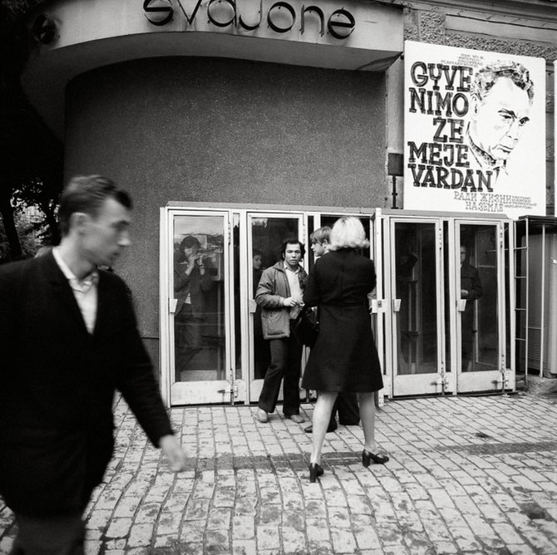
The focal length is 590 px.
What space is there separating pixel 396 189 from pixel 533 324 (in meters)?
2.53

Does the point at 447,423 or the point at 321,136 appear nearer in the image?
the point at 447,423

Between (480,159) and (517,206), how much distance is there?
817mm

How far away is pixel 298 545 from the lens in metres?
3.27

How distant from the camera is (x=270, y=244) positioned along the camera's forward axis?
22.4 feet

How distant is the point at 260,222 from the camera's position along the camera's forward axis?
676cm

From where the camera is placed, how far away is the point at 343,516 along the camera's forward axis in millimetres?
3637

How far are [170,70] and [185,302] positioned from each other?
2949 millimetres

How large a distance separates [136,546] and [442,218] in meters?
5.35

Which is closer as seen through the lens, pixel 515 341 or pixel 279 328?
pixel 279 328

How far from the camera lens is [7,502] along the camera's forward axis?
1.95 metres

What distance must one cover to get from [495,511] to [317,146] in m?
5.00

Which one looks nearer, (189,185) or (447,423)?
(447,423)

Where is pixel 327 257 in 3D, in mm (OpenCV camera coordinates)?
(374, -148, 4457)

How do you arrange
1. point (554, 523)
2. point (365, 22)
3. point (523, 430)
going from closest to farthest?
point (554, 523), point (523, 430), point (365, 22)

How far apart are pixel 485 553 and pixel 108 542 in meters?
2.09

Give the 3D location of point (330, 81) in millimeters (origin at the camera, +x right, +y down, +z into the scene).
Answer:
(667, -2523, 7574)

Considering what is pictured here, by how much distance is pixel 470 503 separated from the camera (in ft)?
12.5

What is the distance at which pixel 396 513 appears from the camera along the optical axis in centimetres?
368

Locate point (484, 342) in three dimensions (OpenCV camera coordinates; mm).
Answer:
(2585, 820, 7414)

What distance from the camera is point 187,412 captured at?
636cm

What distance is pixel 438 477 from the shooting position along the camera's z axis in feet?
14.0

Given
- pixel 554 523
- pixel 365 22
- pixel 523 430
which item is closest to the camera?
pixel 554 523
